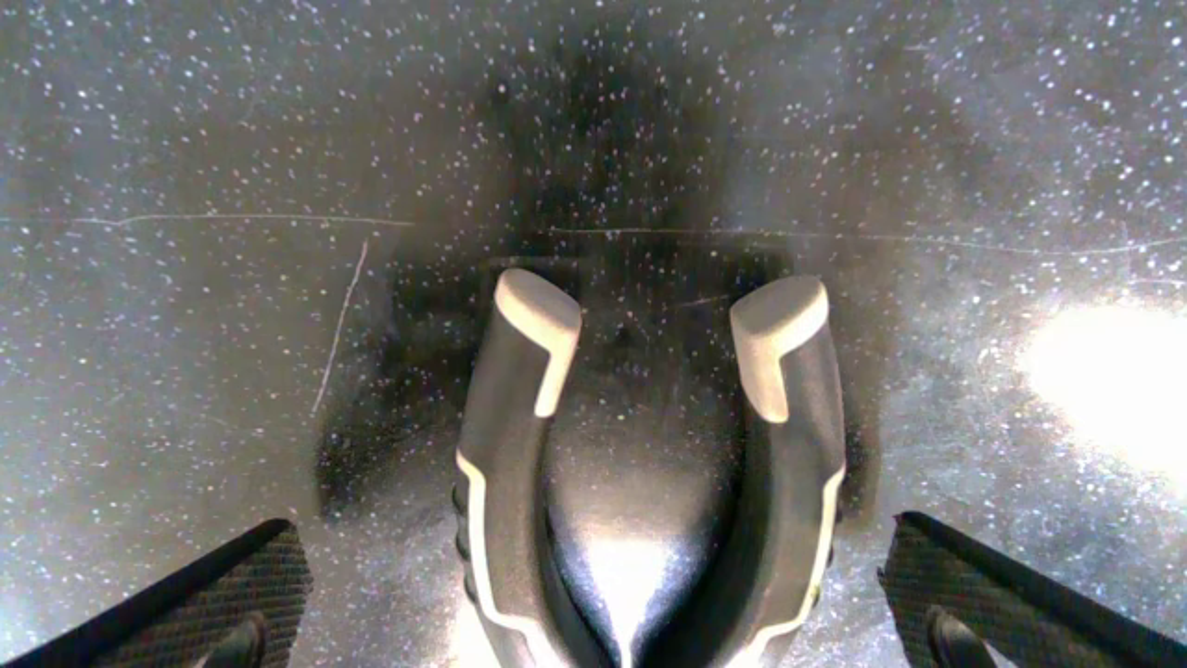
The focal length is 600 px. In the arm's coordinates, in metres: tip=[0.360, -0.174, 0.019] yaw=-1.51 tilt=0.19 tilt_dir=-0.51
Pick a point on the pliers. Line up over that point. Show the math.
Pliers: at (538, 462)
Going straight down, the gripper lands at: (580, 528)
Error right in the image ≈ -0.007 m
Error up in the image ≈ 0.020 m
Image right, in the arm's axes = (cos(yaw), sin(yaw)) = (cos(-1.51), sin(-1.51)) = (0.061, -0.998)
Image up, in the arm's axes = (-sin(yaw), cos(yaw)) = (0.998, 0.061)
Move = error right × image right + error up × image up = -0.007 × (0.061, -0.998) + 0.020 × (0.998, 0.061) = (0.020, 0.008) m
New position = tip + move = (0.360, -0.174) + (0.020, 0.008) = (0.380, -0.166) m
Length of the move = √(0.020² + 0.008²) = 0.022 m
Lined up before moving (within 0.02 m)? 0.022 ≥ 0.02, so no
